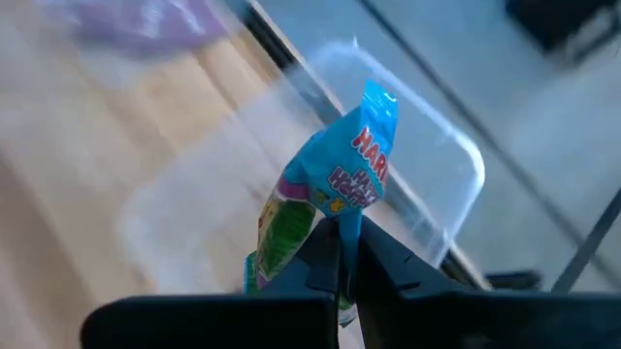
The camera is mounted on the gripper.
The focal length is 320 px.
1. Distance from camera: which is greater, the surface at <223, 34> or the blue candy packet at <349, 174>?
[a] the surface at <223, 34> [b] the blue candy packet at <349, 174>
[a] the surface at <223, 34>
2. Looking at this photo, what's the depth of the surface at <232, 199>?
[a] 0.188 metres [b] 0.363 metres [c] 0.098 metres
[b] 0.363 metres
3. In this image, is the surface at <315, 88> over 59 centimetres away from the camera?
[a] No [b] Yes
[a] No
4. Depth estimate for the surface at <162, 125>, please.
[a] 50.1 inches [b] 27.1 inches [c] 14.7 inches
[c] 14.7 inches
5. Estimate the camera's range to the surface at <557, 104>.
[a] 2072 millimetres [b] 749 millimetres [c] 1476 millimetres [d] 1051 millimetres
[a] 2072 millimetres
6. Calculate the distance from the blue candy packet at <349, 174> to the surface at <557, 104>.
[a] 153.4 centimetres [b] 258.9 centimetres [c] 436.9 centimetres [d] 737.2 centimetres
[b] 258.9 centimetres
